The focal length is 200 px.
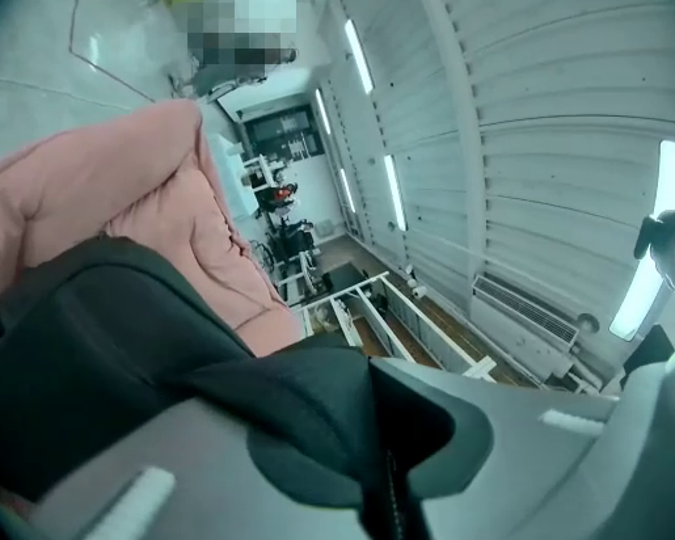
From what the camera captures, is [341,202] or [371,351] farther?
[341,202]

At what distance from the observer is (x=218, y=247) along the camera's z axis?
37.7 cm

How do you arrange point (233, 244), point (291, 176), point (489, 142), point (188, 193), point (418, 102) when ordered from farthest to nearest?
1. point (291, 176)
2. point (418, 102)
3. point (489, 142)
4. point (233, 244)
5. point (188, 193)

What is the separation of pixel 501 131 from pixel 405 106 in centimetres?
156.6

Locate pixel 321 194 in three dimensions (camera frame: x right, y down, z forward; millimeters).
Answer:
(-466, -2110, 5327)

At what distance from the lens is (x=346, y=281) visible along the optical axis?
3.766 metres

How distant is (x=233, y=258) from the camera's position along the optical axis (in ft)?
1.358

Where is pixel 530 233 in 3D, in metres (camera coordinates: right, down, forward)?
(1.838, -0.329, 1.368)

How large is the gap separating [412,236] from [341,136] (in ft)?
10.620

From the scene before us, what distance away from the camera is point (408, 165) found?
285.3 centimetres

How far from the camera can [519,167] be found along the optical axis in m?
1.209

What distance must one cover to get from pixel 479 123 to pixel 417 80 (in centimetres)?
109.6

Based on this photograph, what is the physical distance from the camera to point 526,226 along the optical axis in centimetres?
138.6

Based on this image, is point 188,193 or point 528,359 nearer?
point 188,193

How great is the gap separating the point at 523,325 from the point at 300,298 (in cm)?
362.3

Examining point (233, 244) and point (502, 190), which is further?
point (502, 190)

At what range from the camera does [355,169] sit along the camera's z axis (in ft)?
15.883

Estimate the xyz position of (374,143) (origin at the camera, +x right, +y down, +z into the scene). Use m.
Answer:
(0.688, -2.523, 3.447)

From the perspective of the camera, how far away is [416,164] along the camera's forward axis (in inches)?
104.26

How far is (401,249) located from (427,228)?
124.6 centimetres

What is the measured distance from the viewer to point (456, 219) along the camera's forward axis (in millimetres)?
2329

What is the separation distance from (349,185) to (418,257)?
8.938ft

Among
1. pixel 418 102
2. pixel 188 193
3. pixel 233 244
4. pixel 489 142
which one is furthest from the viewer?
pixel 418 102
